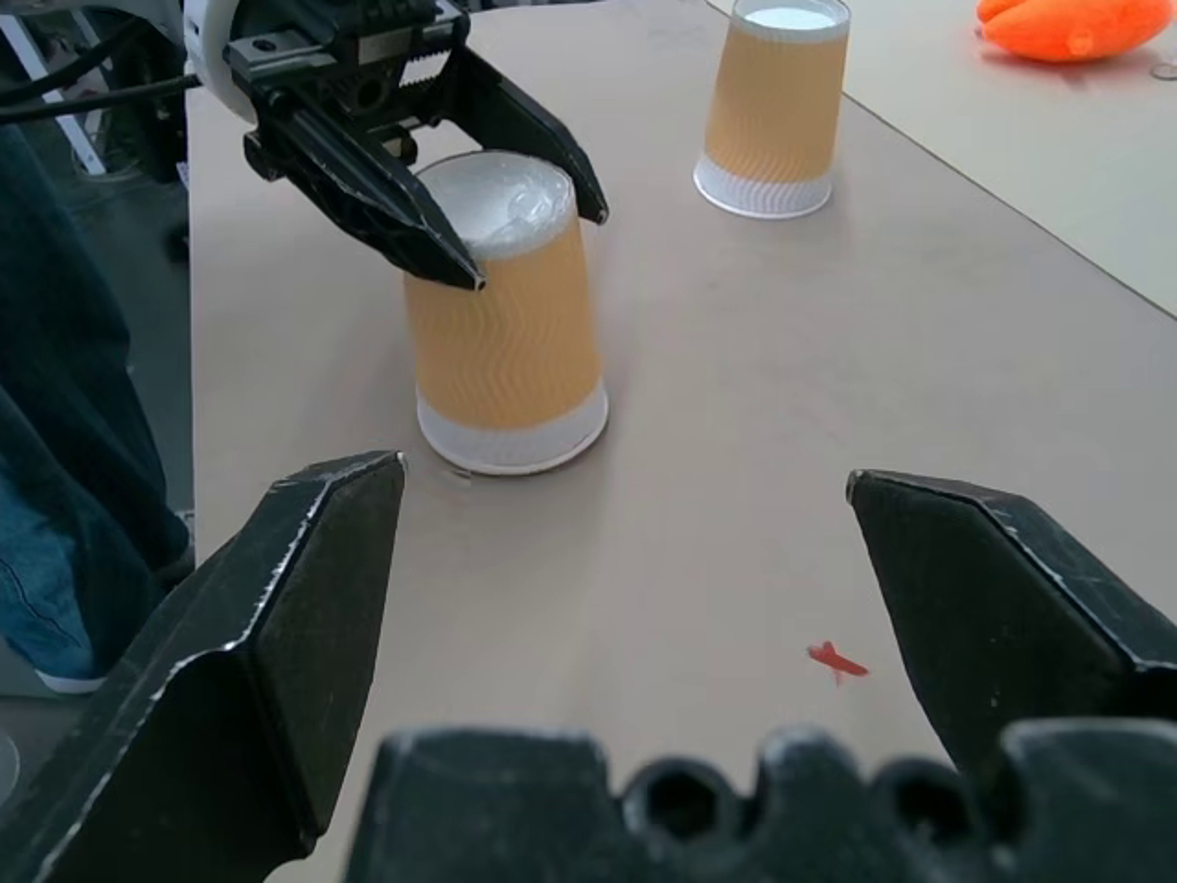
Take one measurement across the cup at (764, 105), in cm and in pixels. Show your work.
Real size ~ 6.0 cm
Edges: (713, 99), (837, 114)
Size in the image = sqrt((837 - 713)**2 + (114 - 99)**2) = 125 px
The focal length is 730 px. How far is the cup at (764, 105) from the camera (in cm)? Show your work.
Depth = focal length * real size / size in the image = 730 * 6.0 / 125 = 35.0 cm
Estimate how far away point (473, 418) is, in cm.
24.7
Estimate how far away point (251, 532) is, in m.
0.069
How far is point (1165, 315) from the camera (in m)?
0.319
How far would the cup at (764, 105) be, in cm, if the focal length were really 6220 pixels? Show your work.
Depth = focal length * real size / size in the image = 6220 * 6.0 / 125 = 298.6 cm
